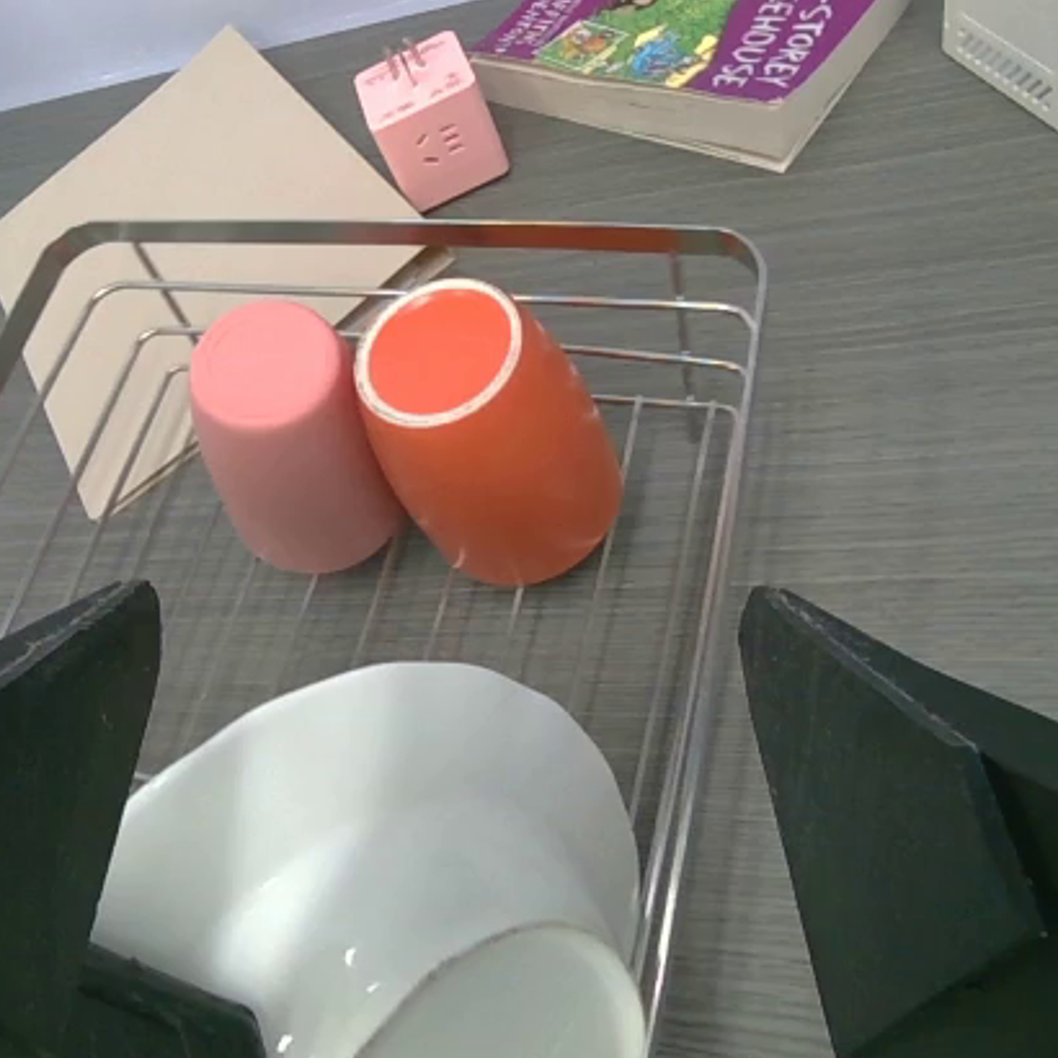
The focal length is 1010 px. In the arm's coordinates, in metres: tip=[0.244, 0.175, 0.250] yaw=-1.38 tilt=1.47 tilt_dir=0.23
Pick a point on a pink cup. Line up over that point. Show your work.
Pink cup: pixel (287, 432)
Going straight down, the gripper lands at: (718, 922)
Offset right in the image ≈ -0.103 m
Offset up in the image ≈ 0.140 m
Image right, in the arm's axes = (cos(yaw), sin(yaw)) = (cos(-1.38), sin(-1.38)) = (0.190, -0.982)
Image up, in the arm's axes = (-sin(yaw), cos(yaw)) = (0.982, 0.190)
Move = offset right · image right + offset up · image up = -0.103 · (0.190, -0.982) + 0.140 · (0.982, 0.190) = (0.118, 0.128) m
Target = tip + move = (0.244, 0.175) + (0.118, 0.128) = (0.362, 0.303) m
Distance to move = √(0.118² + 0.128²) = 0.174 m
Already lined up (within 0.02 m)? 0.174 ≥ 0.02, so no
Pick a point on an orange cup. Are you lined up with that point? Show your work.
Orange cup: pixel (499, 424)
Going straight down, the gripper lands at: (718, 922)
Offset right in the image ≈ -0.031 m
Offset up in the image ≈ 0.129 m
Image right, in the arm's axes = (cos(yaw), sin(yaw)) = (cos(-1.38), sin(-1.38)) = (0.190, -0.982)
Image up, in the arm's axes = (-sin(yaw), cos(yaw)) = (0.982, 0.190)
Move = offset right · image right + offset up · image up = -0.031 · (0.190, -0.982) + 0.129 · (0.982, 0.190) = (0.121, 0.055) m
Target = tip + move = (0.244, 0.175) + (0.121, 0.055) = (0.365, 0.230) m
Distance to move = √(0.121² + 0.055²) = 0.133 m
Lined up (within 0.02 m)? 0.133 ≥ 0.02, so no
